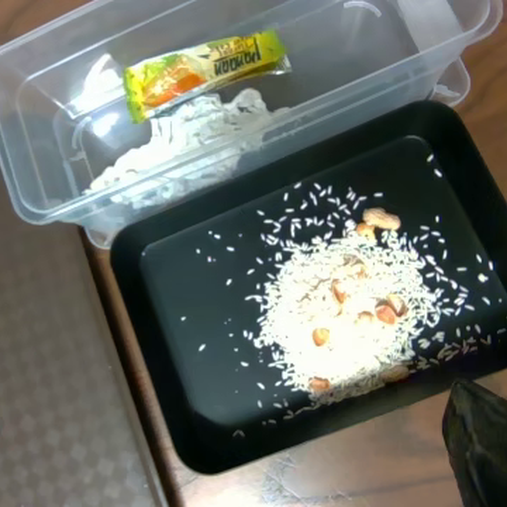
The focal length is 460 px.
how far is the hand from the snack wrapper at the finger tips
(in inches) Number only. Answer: 12.8
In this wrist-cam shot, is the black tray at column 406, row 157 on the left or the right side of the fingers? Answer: right
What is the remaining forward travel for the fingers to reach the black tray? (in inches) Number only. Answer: 11.2
